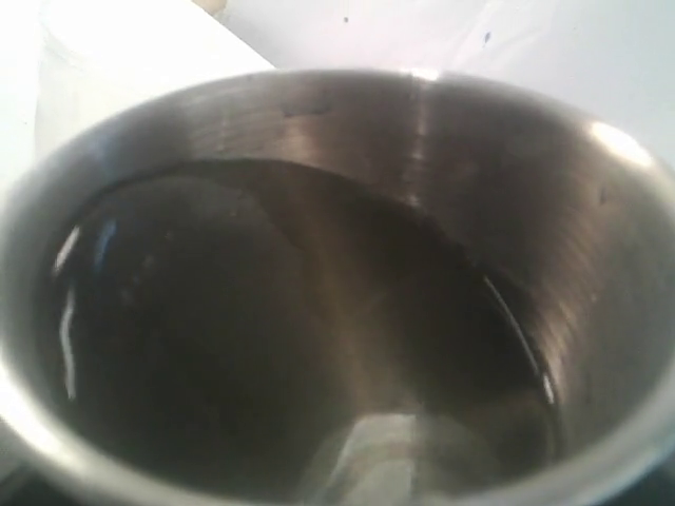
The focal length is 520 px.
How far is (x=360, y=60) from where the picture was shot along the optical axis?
66.9cm

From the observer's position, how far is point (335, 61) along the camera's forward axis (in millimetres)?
688

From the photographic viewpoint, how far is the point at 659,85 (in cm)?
50.9

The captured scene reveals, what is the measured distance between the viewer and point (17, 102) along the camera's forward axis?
0.437 meters

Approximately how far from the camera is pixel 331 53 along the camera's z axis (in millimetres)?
687
